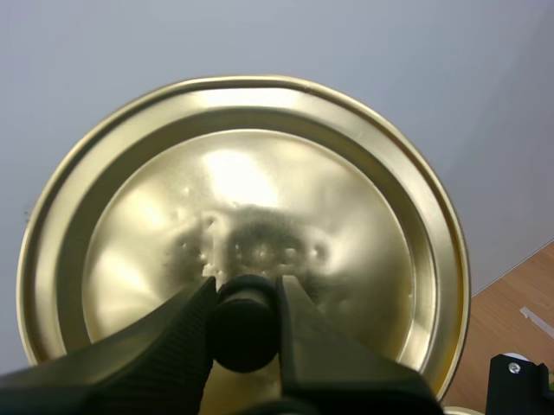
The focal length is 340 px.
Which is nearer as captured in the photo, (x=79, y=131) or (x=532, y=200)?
(x=79, y=131)

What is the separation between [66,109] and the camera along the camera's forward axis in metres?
0.245

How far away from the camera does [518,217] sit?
0.510 m

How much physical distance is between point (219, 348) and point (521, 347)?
567 millimetres

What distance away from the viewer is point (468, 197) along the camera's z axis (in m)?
0.444

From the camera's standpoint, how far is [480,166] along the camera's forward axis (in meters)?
0.421

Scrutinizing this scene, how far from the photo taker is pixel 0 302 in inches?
11.43

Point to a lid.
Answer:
[260,185]

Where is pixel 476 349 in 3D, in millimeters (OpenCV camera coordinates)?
(305, 226, 525)

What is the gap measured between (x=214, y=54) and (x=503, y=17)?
28.6 cm

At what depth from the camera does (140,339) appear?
0.245 ft

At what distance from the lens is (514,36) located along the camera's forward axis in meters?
0.342

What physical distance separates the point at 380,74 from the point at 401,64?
23 millimetres

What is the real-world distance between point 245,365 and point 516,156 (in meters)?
0.471

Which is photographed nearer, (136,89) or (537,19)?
(136,89)

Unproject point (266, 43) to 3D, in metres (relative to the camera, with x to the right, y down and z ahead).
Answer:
(-0.013, -0.130, 0.267)

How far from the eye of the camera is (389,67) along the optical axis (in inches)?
12.23

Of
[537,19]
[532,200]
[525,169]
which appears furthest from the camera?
[532,200]
